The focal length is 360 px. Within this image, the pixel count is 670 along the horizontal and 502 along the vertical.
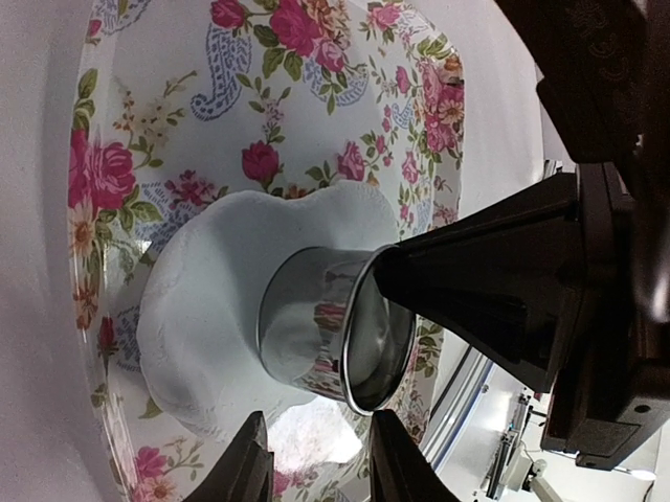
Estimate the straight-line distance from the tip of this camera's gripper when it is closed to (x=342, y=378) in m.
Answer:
0.015

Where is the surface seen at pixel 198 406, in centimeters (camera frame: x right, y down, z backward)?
(-3.9, 4.9, -9.6)

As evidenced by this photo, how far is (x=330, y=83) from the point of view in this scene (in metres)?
0.139

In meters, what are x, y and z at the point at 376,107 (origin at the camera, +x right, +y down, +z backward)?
(0.024, -0.067, -0.164)

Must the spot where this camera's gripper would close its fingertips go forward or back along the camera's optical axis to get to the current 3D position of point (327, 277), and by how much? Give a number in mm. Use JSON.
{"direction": "forward", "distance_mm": 20}

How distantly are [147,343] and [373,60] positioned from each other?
156 millimetres

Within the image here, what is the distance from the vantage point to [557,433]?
81mm

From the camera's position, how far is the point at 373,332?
0.139 m

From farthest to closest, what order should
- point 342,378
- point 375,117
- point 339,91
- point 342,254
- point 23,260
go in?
point 375,117
point 339,91
point 342,254
point 342,378
point 23,260

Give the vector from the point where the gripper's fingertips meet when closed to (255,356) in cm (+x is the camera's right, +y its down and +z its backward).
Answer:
(-2.4, -1.4, -2.3)

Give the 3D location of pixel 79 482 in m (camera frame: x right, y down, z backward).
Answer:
(-0.083, 0.080, -0.081)

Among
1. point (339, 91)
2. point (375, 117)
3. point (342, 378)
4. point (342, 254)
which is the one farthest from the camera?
point (375, 117)

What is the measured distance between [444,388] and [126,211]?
0.303m

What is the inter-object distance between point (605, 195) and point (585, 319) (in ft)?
0.126

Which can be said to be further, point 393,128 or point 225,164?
point 393,128

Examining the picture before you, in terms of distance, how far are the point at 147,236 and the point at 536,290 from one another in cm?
11.1

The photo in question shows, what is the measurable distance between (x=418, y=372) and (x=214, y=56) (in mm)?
231

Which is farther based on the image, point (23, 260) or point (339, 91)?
point (339, 91)

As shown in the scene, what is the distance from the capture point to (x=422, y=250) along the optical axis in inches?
4.88

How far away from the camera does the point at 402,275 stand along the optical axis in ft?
0.426

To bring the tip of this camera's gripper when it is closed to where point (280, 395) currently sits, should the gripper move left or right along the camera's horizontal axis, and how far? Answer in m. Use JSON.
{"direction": "left", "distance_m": 0.018}

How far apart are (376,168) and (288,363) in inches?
4.01

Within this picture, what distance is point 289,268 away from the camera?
12.1cm

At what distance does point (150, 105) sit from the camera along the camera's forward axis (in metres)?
0.088

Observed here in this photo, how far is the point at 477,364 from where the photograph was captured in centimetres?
33.7

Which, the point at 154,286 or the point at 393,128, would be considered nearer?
the point at 154,286

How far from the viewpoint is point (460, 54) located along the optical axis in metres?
0.240
